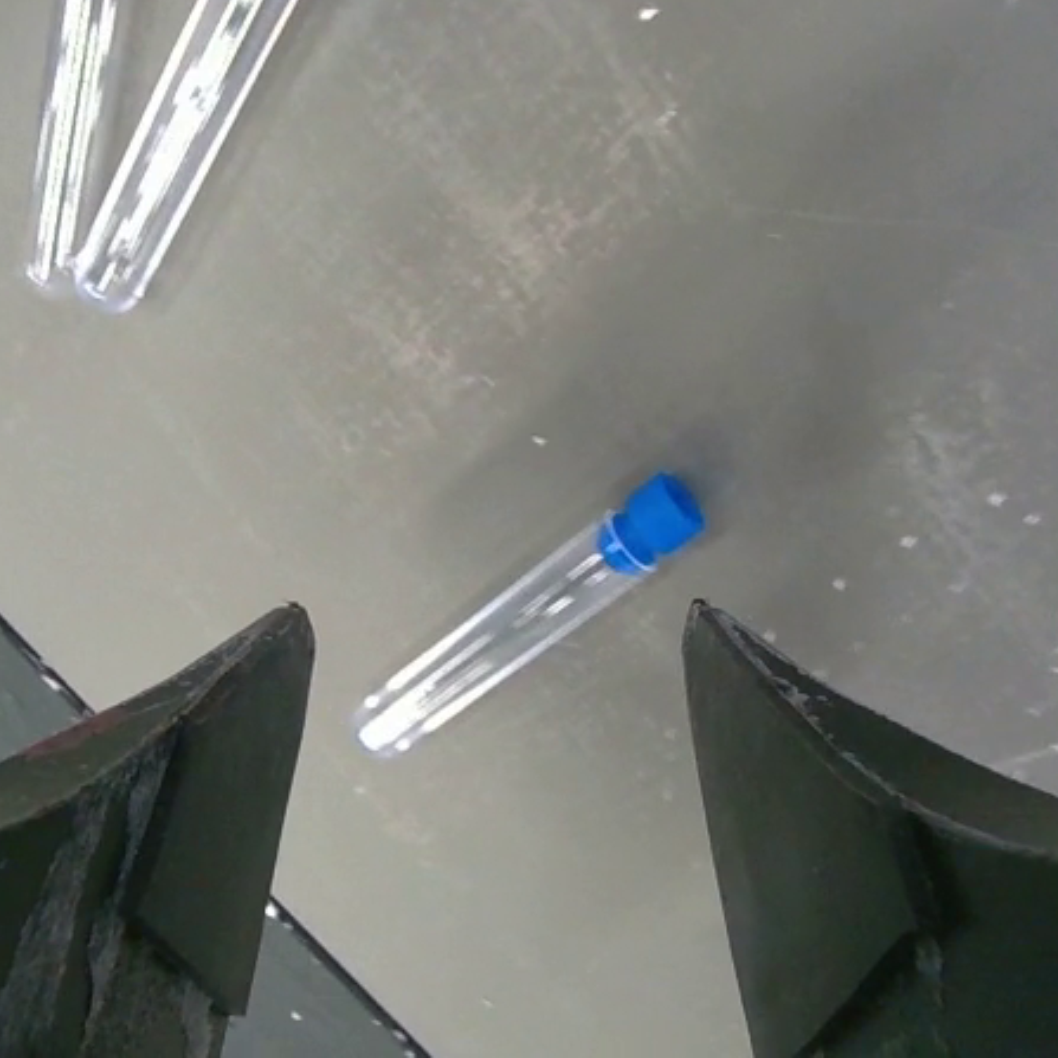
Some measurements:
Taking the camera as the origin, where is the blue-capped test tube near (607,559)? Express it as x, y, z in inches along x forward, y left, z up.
6.6, -0.6, -0.4
